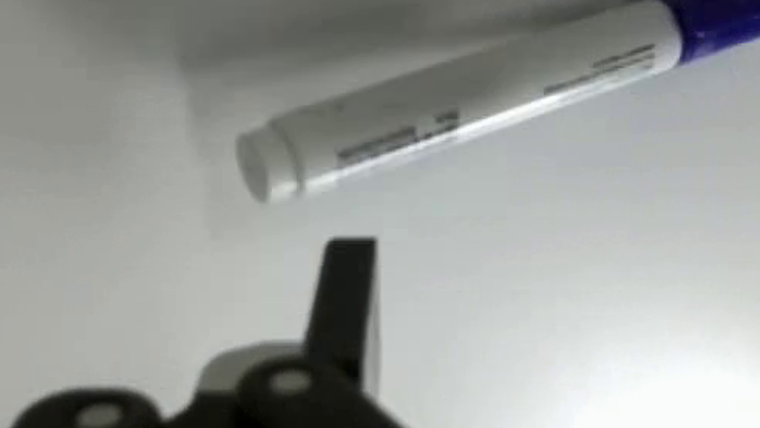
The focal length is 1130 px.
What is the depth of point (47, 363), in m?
0.20
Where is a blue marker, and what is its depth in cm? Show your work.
Pixel: (360, 133)
Opposite edges: (515, 40), (540, 113)
Span in the image = √((540 − 515)² + (113 − 40)²) = 77 px
Physical span ≈ 1.5 cm
Depth = focal length × physical span / span in the image = 1130 × 1.5 / 77 = 22.0 cm
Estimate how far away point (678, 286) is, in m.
0.28
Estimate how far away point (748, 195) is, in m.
0.28
